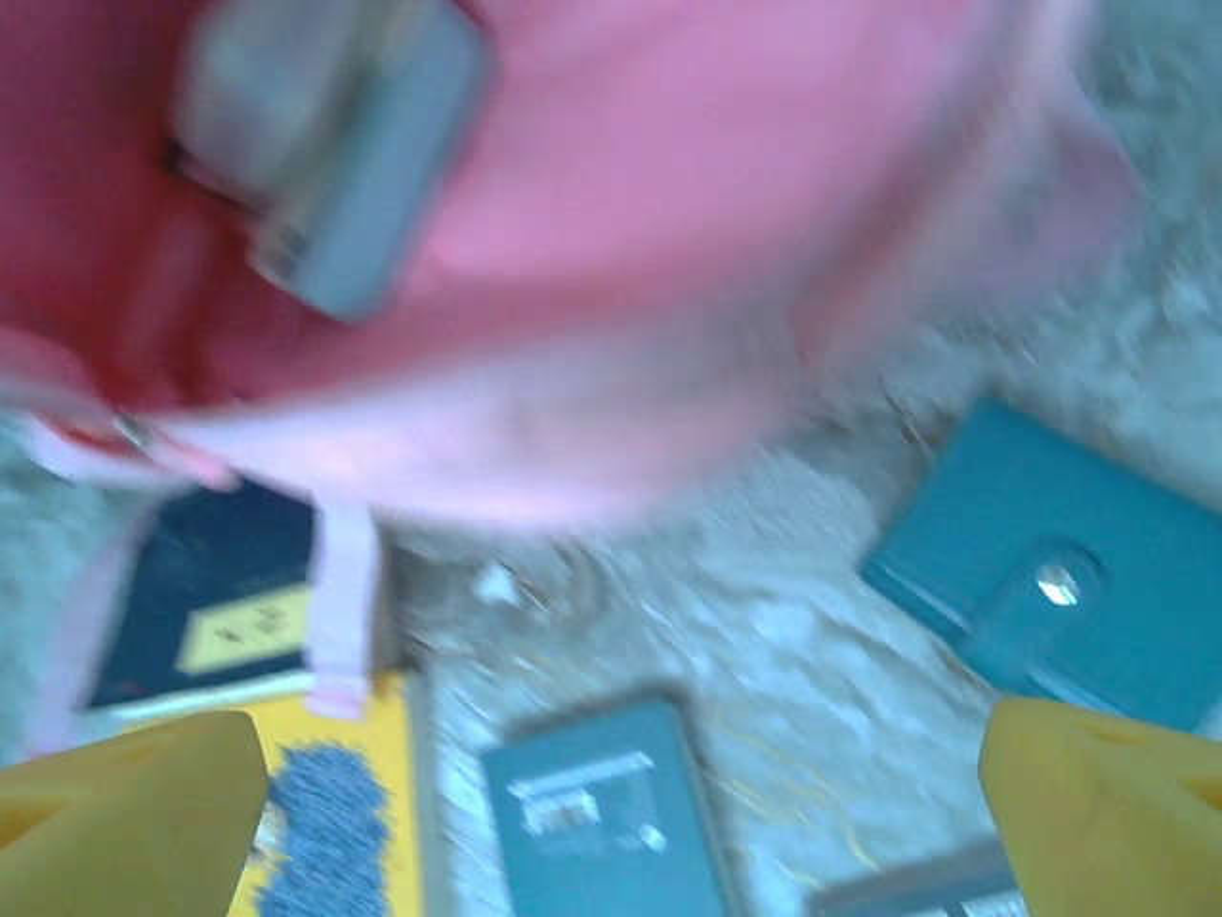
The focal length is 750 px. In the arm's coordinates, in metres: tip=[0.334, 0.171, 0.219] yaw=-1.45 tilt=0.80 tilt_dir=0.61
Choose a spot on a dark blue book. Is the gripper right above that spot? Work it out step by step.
Dark blue book: pixel (210, 631)
Spot straight below the gripper: (864, 673)
Gap right in the image: about -0.320 m
Gap up in the image: about 0.021 m
Image right, in the arm's axes = (cos(yaw), sin(yaw)) = (cos(-1.45), sin(-1.45)) = (0.121, -0.993)
Image up, in the arm's axes = (-sin(yaw), cos(yaw)) = (0.993, 0.121)
Move = gap right * image right + gap up * image up = -0.320 * (0.121, -0.993) + 0.021 * (0.993, 0.121) = (-0.018, 0.320) m
Goal = tip + move = (0.334, 0.171) + (-0.018, 0.320) = (0.316, 0.491) m
Distance to move = sqrt((-0.018)^2 + 0.320^2) = 0.321 m
Lined up (within 0.02 m)? 0.321 >= 0.02, so no
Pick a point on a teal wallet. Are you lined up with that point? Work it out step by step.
Teal wallet: pixel (1066, 574)
Spot straight below the gripper: (864, 673)
Gap right in the image: about 0.068 m
Gap up in the image: about 0.031 m
Image right, in the arm's axes = (cos(yaw), sin(yaw)) = (cos(-1.45), sin(-1.45)) = (0.121, -0.993)
Image up, in the arm's axes = (-sin(yaw), cos(yaw)) = (0.993, 0.121)
Move = gap right * image right + gap up * image up = 0.068 * (0.121, -0.993) + 0.031 * (0.993, 0.121) = (0.039, -0.064) m
Goal = tip + move = (0.334, 0.171) + (0.039, -0.064) = (0.373, 0.107) m
Distance to move = sqrt(0.039^2 + (-0.064)^2) = 0.075 m
Lined up (within 0.02 m)? 0.075 >= 0.02, so no
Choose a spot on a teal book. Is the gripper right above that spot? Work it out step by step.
Teal book: pixel (604, 826)
Spot straight below the gripper: (864, 673)
Gap right in the image: about -0.100 m
Gap up in the image: about -0.056 m
Image right, in the arm's axes = (cos(yaw), sin(yaw)) = (cos(-1.45), sin(-1.45)) = (0.121, -0.993)
Image up, in the arm's axes = (-sin(yaw), cos(yaw)) = (0.993, 0.121)
Move = gap right * image right + gap up * image up = -0.100 * (0.121, -0.993) + (-0.056) * (0.993, 0.121) = (-0.068, 0.093) m
Goal = tip + move = (0.334, 0.171) + (-0.068, 0.093) = (0.266, 0.264) m
Distance to move = sqrt((-0.068)^2 + 0.093^2) = 0.115 m
Lined up (within 0.02 m)? 0.115 >= 0.02, so no
